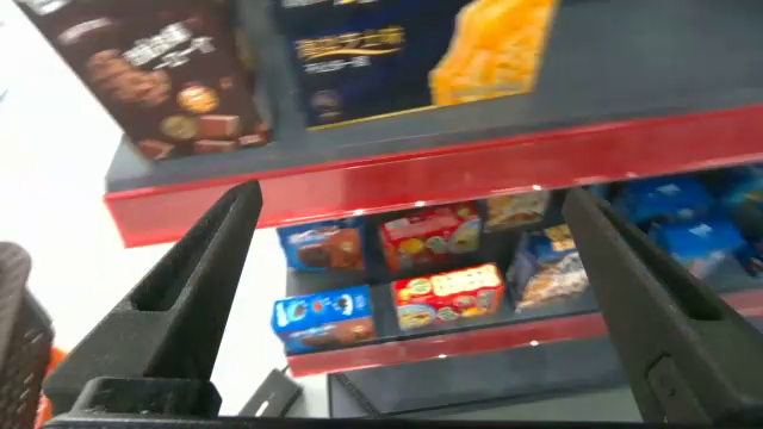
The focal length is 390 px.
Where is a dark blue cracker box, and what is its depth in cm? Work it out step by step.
Position in the image: (324, 319)
Opposite edges: (274, 328), (371, 312)
Size in the image = sqrt((371 - 274)**2 + (328 - 312)**2) = 98 px
Actual size ~ 12.7 cm
Depth = focal length * actual size / size in the image = 390 * 12.7 / 98 = 50.5 cm
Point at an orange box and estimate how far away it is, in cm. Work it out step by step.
Position in the image: (444, 297)
Opposite edges: (397, 306), (504, 285)
Size in the image = sqrt((504 - 397)**2 + (306 - 285)**2) = 109 px
Actual size ~ 14.1 cm
Depth = focal length * actual size / size in the image = 390 * 14.1 / 109 = 50.4 cm
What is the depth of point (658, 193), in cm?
51.2
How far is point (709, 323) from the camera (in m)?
0.075
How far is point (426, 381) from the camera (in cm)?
87.1
